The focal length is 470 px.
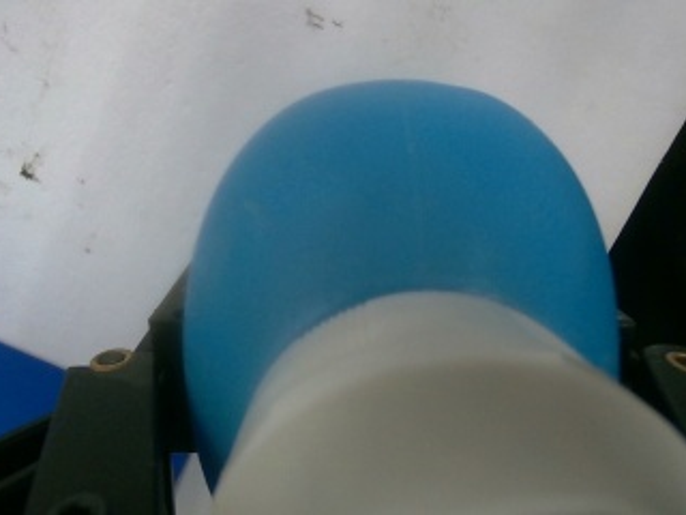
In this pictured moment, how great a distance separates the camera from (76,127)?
0.200m

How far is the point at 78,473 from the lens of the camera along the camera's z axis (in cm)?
6.3

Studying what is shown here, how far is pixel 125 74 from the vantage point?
195 mm

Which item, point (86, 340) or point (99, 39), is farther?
point (86, 340)

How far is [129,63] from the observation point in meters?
0.195

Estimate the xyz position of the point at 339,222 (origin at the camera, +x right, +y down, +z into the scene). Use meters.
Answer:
(-0.001, -0.006, 0.085)

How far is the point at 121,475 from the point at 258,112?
166 millimetres

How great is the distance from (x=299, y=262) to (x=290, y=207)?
0.037 ft

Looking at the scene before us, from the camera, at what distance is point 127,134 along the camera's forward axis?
0.658ft

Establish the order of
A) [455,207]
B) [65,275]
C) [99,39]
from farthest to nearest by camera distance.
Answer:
[65,275], [99,39], [455,207]

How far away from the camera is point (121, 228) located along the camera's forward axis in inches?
8.25

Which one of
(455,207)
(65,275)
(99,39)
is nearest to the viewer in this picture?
(455,207)

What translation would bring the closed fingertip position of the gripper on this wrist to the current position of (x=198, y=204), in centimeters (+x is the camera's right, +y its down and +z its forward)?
(-7.0, -3.1, 9.4)

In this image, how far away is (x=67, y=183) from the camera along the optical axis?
205 millimetres

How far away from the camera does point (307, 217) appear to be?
86 mm

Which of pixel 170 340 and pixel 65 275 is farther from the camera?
pixel 65 275

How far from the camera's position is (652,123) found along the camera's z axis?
20.5cm

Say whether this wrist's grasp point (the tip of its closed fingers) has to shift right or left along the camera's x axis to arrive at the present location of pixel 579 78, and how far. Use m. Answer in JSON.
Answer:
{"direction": "right", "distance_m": 0.095}

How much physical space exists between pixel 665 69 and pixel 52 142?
26.6 centimetres

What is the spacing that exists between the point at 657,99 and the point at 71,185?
259 millimetres

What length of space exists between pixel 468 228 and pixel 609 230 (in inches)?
6.42

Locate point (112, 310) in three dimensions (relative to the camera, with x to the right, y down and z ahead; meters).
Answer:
(-0.111, 0.025, 0.218)

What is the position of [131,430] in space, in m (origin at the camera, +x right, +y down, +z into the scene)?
(-0.033, 0.027, 0.071)

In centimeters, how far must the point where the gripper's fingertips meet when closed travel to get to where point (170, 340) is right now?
4.5

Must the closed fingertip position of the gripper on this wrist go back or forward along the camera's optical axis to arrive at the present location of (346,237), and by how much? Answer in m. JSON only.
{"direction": "back", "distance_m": 0.030}

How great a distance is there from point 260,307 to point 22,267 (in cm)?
18.7
